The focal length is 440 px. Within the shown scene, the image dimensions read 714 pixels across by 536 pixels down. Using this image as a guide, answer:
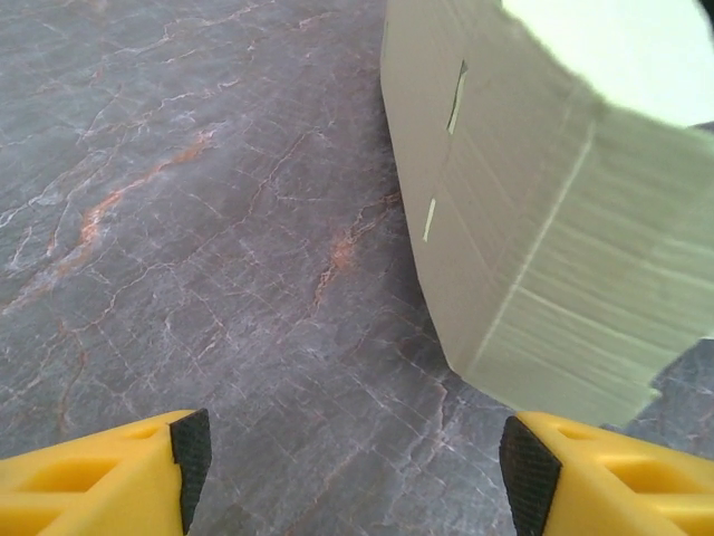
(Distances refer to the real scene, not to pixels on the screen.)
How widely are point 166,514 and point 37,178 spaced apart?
0.197 m

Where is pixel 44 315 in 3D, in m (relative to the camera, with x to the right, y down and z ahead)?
(-0.120, 0.018, 0.169)

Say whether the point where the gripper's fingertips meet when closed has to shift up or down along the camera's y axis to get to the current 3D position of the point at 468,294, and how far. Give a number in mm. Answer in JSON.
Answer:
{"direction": "up", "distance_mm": 28}

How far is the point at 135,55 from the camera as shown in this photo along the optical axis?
0.272 metres

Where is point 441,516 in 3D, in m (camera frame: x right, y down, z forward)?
(0.030, 0.083, 0.147)

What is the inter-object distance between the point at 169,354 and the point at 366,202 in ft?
0.385

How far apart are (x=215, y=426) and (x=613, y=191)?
0.459 feet

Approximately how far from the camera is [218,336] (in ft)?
0.569

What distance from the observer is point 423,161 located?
16.5 cm

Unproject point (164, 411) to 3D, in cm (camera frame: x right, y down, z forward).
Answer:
(-6.6, 5.1, 15.5)

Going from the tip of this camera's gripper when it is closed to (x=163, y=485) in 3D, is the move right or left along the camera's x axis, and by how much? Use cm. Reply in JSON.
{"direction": "left", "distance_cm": 3.3}

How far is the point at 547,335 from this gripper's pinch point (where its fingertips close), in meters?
0.054

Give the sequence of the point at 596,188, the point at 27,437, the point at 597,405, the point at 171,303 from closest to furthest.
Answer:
the point at 596,188
the point at 597,405
the point at 27,437
the point at 171,303

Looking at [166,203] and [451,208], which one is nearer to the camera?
[451,208]

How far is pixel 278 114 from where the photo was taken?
256 mm

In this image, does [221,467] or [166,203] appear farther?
[166,203]

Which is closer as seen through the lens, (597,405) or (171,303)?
(597,405)

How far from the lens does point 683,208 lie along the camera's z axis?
0.075 m

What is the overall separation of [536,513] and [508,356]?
0.050 m

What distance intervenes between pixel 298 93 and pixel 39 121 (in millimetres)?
141

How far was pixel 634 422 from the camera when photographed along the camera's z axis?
17.5 centimetres

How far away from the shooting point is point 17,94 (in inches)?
9.37

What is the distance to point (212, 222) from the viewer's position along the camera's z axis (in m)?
0.205

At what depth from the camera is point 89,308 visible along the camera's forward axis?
0.568 feet

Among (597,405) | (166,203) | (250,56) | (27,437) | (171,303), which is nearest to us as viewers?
(597,405)

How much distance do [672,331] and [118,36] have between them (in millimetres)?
332

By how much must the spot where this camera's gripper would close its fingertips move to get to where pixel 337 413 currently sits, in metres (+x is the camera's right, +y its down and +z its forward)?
(-0.006, 0.019, 0.069)
